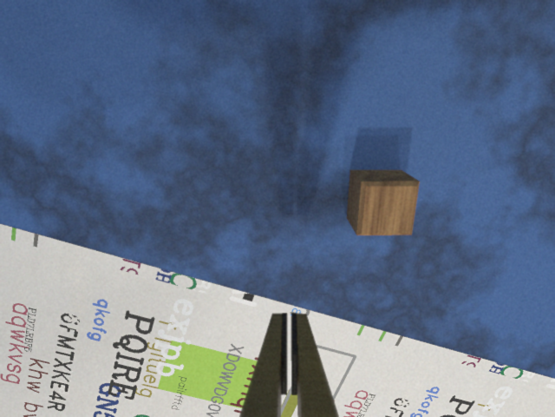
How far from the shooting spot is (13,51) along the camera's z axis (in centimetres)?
9.6

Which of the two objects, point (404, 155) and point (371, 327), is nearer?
point (404, 155)

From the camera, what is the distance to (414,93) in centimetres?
10.1

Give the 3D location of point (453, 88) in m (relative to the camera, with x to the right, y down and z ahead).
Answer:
(0.053, -0.036, 0.101)

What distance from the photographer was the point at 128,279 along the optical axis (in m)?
0.12

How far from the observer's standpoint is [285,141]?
10.6 centimetres

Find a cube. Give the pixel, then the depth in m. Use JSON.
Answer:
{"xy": [381, 202], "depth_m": 0.095}

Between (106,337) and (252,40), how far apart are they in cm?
11.9

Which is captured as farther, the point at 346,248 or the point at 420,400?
the point at 420,400

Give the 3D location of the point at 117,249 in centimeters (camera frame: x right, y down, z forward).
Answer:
(-5.6, 1.4, 11.7)

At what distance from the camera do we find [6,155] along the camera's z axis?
0.11 m

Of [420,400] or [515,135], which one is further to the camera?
[420,400]

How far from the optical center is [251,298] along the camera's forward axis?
125 millimetres

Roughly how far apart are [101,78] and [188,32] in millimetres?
29

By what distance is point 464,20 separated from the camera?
9.5 cm

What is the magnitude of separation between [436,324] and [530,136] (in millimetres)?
74

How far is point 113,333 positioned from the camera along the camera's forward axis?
12.9 cm

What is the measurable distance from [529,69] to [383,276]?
7.9cm
